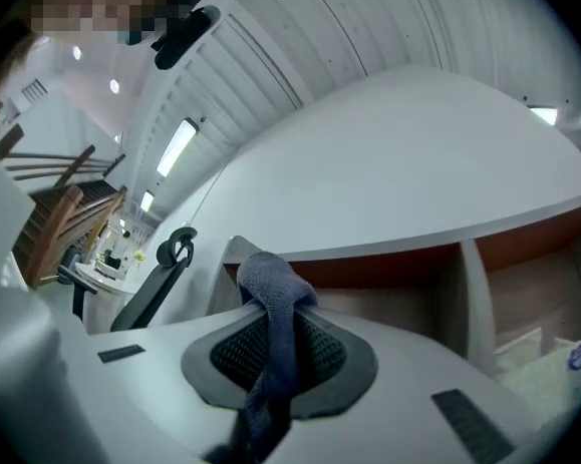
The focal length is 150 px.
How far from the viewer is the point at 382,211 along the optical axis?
280 mm

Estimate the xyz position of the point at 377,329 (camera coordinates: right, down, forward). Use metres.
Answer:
(0.044, 0.049, 0.063)

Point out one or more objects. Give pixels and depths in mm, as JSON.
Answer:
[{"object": "dark blue cloth", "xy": [266, 281], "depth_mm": 100}]

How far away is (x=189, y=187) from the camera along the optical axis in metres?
2.483

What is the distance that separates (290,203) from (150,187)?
3.895 meters

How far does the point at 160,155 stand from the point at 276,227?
2.863 metres

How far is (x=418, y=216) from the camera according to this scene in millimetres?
231

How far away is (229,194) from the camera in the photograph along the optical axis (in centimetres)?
87.2

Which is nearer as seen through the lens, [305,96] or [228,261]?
[228,261]

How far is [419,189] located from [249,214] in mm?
537

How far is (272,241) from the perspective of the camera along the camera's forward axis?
422 mm

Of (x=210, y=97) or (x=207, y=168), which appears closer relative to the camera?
(x=210, y=97)

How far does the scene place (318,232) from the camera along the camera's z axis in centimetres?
34.9

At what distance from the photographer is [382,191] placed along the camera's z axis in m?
0.302

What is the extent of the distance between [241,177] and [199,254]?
533 mm

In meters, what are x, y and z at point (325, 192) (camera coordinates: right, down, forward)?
(0.096, -0.106, 0.402)

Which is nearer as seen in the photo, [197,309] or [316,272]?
[316,272]

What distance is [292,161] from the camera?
62.0cm
